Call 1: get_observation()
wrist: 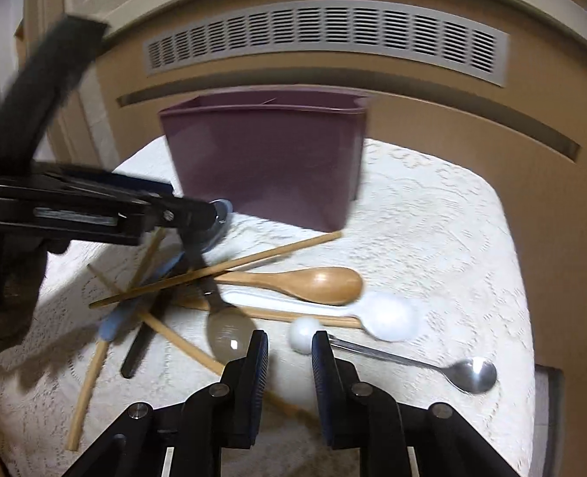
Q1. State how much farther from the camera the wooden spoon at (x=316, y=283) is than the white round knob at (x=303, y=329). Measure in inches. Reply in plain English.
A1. By about 1.1 inches.

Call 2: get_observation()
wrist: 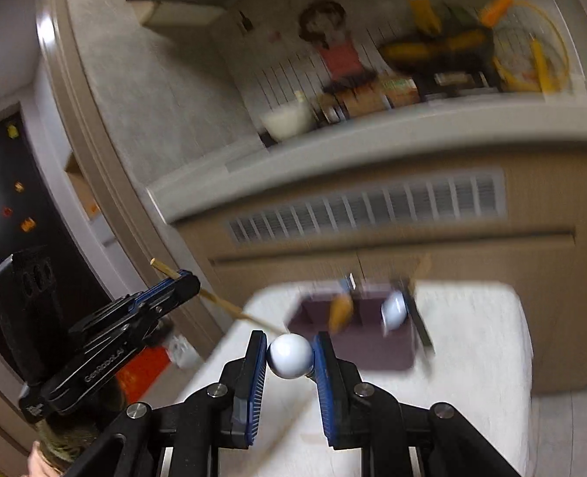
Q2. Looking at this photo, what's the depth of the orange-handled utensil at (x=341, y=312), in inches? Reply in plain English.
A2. That's 15.1 inches.

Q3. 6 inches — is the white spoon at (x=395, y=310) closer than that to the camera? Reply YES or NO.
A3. NO

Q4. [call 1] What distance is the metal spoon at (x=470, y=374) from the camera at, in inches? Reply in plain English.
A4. That's 4.8 inches.

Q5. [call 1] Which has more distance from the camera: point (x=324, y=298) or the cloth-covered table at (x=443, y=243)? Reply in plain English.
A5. My answer is the cloth-covered table at (x=443, y=243).

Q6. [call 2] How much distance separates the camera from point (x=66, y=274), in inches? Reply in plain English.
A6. Looks like 55.1 inches.

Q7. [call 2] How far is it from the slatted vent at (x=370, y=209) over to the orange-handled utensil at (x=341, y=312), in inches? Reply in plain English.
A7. I get 7.3 inches.

